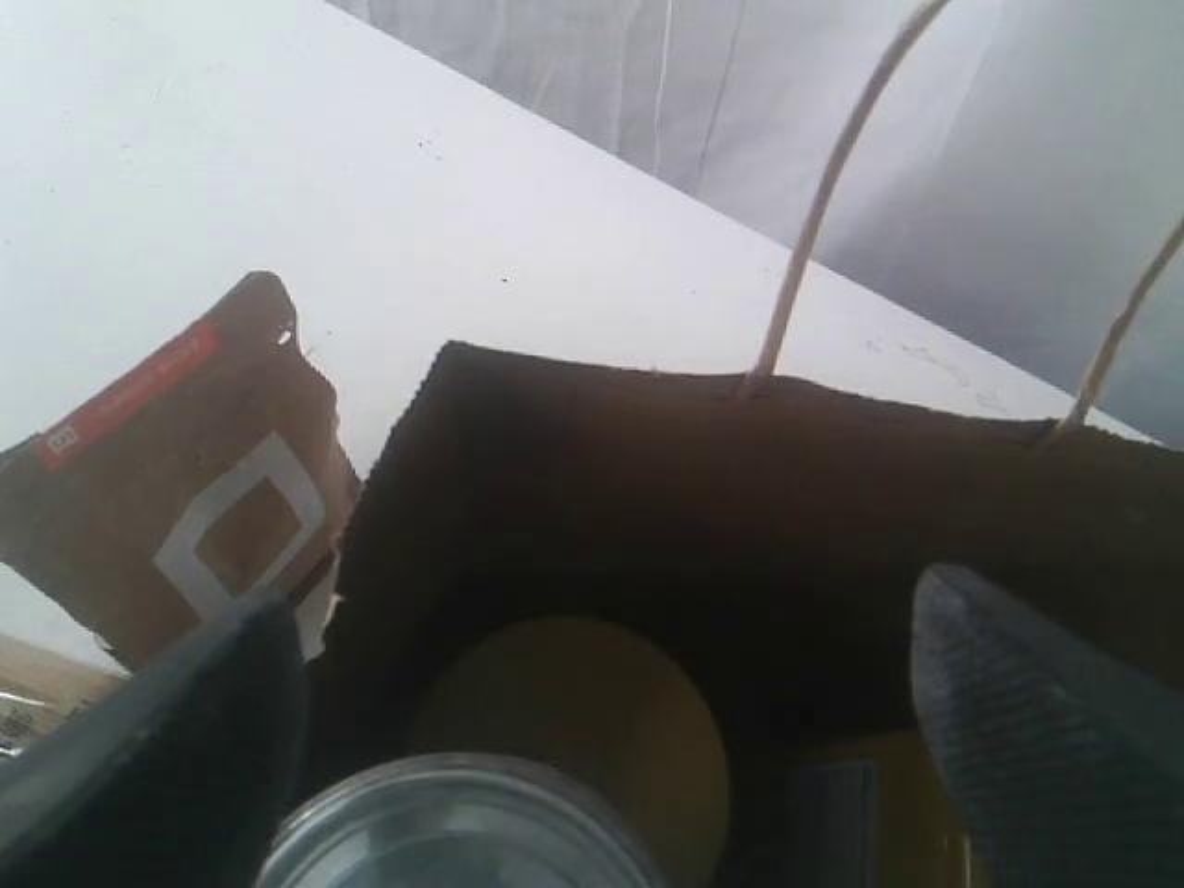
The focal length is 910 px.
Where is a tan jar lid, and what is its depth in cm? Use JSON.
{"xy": [576, 724], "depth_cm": 25.8}
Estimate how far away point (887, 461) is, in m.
0.22
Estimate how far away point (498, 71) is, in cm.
81.9
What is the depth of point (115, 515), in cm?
30.9
